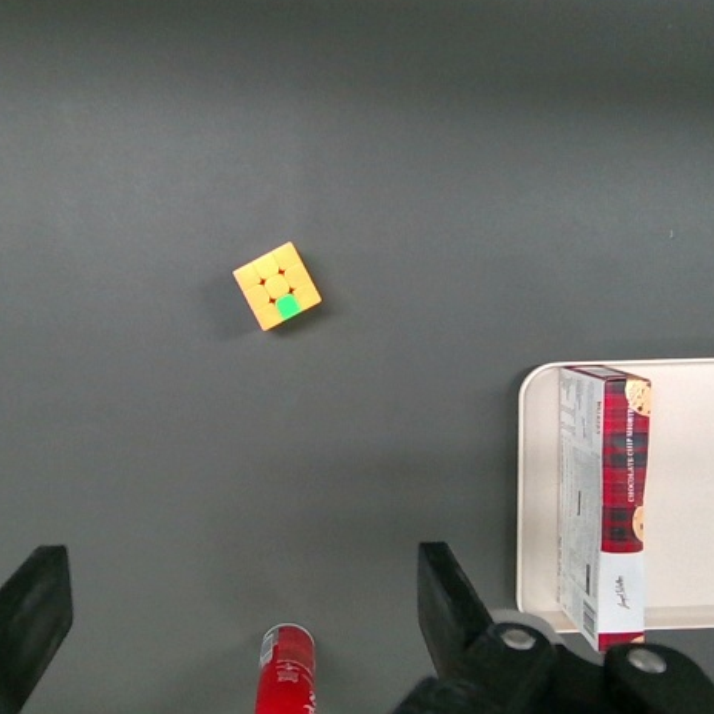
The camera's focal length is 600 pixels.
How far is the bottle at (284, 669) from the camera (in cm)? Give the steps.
True size ≈ 4.6 cm
Edges: (260, 669), (314, 669)
Size in pixels = 314 − 260 = 54 px
Distance from the camera = focal length × true size ÷ size in pixels = 600 × 4.6 ÷ 54 = 51.1 cm
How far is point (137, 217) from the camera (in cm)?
54.6
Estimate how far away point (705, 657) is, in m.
0.587
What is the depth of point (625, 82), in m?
0.539
